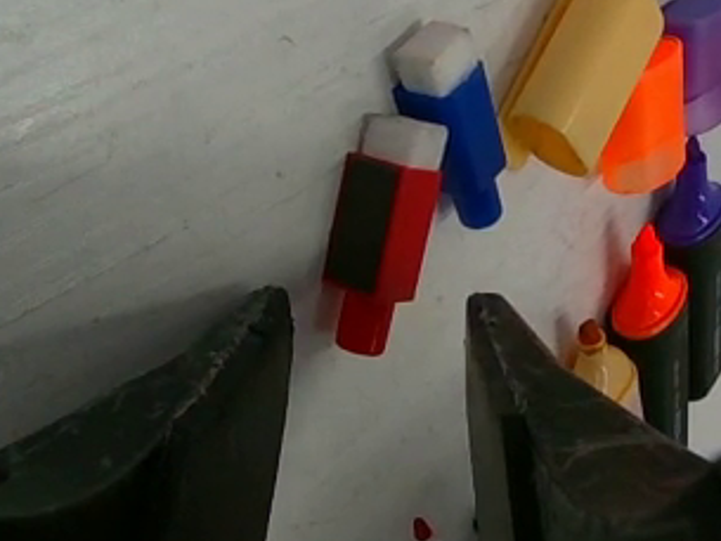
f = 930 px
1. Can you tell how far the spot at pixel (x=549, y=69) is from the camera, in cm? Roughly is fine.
around 18 centimeters
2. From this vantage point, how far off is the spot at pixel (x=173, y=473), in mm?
around 88 millimeters
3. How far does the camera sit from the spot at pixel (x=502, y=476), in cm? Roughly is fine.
around 9 centimeters
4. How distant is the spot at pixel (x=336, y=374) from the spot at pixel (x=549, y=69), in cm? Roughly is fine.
around 7 centimeters
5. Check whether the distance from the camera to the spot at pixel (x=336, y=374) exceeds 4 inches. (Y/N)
Y
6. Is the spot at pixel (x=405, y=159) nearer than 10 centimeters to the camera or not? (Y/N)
N
